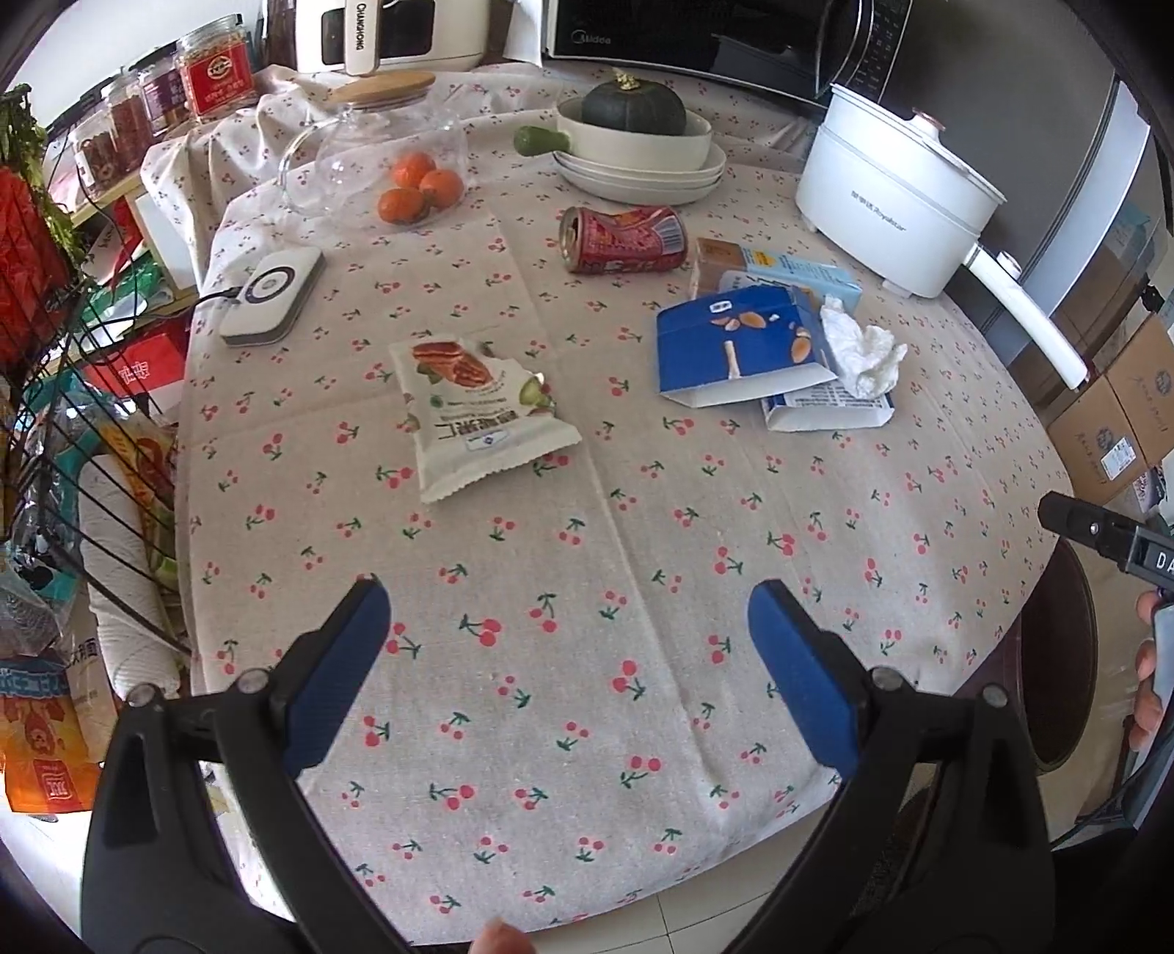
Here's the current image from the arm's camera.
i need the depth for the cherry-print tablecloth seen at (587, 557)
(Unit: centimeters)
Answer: 20.2 cm
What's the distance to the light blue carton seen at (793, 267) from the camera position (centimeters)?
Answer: 25.3 cm
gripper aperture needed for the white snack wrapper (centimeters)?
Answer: 7.2 cm
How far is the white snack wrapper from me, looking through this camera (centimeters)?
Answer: 22.1 cm
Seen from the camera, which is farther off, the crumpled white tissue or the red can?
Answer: the red can
